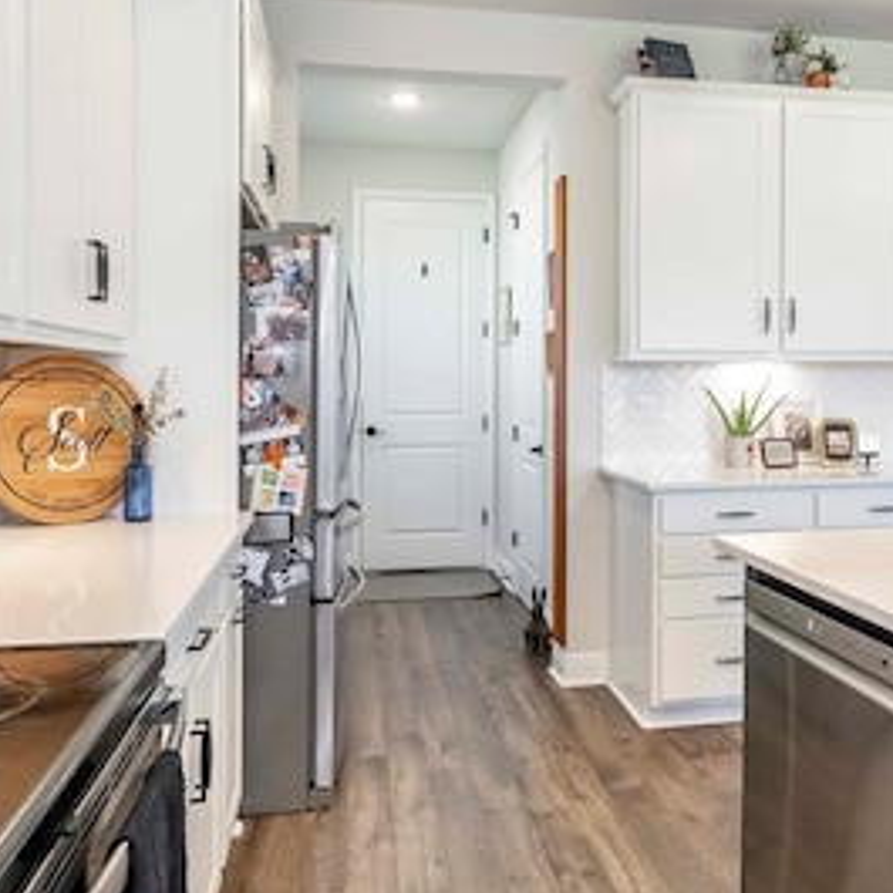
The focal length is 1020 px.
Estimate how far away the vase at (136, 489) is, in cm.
256.2
